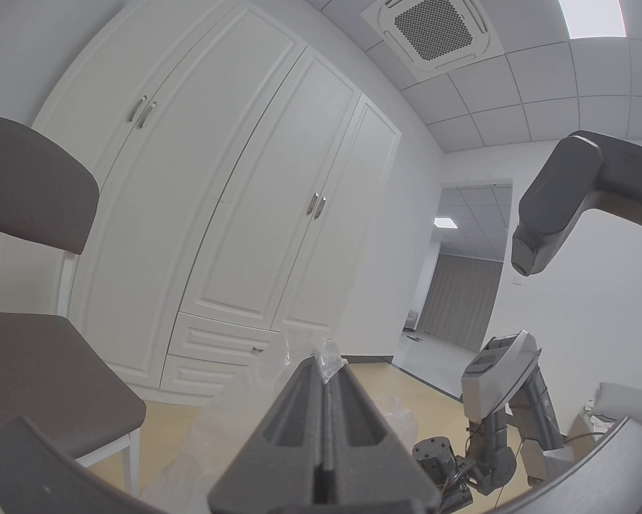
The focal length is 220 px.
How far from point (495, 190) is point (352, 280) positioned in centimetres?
344.6

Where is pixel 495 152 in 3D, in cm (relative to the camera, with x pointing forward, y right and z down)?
(211.9, 216.1, -127.0)

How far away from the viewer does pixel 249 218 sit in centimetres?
83.7

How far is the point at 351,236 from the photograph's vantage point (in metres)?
1.152

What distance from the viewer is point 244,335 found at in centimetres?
88.6

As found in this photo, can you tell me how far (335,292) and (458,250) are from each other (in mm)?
6458

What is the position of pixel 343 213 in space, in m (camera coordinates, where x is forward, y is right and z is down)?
(1.097, 0.114, -0.218)

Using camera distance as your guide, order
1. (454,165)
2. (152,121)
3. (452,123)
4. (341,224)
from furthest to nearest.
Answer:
(454,165)
(452,123)
(341,224)
(152,121)

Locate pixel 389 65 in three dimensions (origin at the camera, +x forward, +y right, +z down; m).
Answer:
(1.733, 0.704, -1.943)

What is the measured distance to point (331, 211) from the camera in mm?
1053

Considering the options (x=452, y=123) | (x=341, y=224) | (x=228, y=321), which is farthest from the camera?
(x=452, y=123)

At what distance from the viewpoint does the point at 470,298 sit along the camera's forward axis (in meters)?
5.175

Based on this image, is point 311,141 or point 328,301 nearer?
point 311,141

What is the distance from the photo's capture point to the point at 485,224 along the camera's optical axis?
4127 mm

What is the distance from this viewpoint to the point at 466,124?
6.761 ft

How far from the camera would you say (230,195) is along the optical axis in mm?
778

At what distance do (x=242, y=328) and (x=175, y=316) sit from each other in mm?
277

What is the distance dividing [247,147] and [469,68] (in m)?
2.183

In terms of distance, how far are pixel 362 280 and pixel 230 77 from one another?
182.2 centimetres

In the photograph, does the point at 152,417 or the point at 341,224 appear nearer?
the point at 152,417

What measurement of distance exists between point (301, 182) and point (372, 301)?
5.211ft

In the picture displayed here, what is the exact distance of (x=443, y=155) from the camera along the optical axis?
8.924 ft

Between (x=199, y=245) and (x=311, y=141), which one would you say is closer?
(x=199, y=245)
